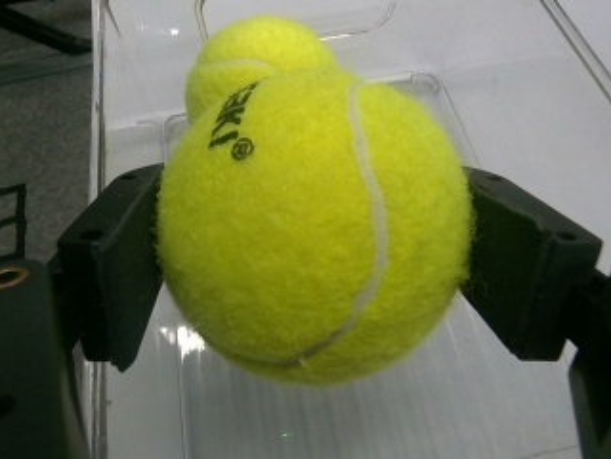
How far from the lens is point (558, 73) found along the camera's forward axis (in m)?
0.233

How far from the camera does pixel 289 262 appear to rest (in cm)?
7.4

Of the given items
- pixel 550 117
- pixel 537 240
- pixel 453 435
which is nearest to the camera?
pixel 537 240

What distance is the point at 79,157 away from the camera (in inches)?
39.55

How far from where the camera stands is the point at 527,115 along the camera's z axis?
220mm

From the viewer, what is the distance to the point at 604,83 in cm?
23.0

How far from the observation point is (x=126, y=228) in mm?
80

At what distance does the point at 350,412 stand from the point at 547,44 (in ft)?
0.744

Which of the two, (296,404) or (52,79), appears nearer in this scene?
(296,404)

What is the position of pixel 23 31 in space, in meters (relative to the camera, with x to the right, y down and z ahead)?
(-0.738, -0.519, 1.031)

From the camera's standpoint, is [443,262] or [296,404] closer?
[443,262]

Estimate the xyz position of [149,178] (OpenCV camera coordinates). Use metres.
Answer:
(-0.037, -0.012, 0.096)

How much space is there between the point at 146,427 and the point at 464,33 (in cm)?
26.0

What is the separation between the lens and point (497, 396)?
0.163m

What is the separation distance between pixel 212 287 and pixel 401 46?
0.691 ft

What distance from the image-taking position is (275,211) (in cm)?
7.4

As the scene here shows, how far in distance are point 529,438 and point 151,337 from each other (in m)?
0.150
